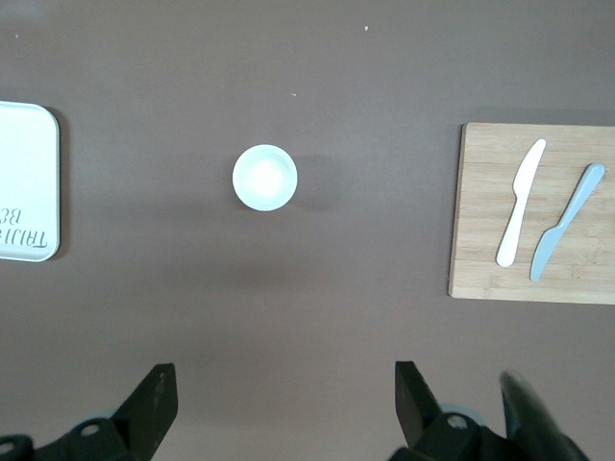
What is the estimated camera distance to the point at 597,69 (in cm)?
48.3

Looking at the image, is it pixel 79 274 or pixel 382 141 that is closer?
pixel 382 141

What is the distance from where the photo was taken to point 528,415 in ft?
0.330

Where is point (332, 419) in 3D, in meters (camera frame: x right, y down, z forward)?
(0.034, 0.284, 0.561)

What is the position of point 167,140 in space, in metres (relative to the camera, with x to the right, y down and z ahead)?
(-0.197, -0.127, 0.513)

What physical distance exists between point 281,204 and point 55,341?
422mm

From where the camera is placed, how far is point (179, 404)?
0.566 m

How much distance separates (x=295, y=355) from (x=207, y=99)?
38.5cm

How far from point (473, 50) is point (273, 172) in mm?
309

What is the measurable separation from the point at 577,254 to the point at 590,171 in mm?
113

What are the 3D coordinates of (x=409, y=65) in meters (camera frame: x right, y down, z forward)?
(0.133, -0.220, 0.490)

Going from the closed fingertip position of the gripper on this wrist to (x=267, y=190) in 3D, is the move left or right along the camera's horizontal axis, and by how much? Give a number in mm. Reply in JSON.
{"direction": "left", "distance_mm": 41}

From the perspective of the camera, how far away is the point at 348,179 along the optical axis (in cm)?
51.3

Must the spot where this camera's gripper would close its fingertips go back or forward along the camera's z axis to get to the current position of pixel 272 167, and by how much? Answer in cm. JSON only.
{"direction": "forward", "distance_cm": 28.8}

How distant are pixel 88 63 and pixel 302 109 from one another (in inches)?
11.73

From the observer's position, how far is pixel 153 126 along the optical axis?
0.511 meters

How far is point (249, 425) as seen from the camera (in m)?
0.567

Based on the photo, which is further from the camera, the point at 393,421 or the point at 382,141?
the point at 393,421

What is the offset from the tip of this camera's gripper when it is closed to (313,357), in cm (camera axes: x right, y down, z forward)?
(1.7, 12.6, 38.5)

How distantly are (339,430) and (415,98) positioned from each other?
496mm

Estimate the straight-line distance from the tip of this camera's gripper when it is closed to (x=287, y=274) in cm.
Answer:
37.0

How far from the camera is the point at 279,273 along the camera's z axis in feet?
1.750

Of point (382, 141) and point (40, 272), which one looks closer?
point (382, 141)

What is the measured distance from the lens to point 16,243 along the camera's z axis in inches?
21.10

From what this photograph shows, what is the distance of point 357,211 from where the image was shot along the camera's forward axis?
1.700 ft
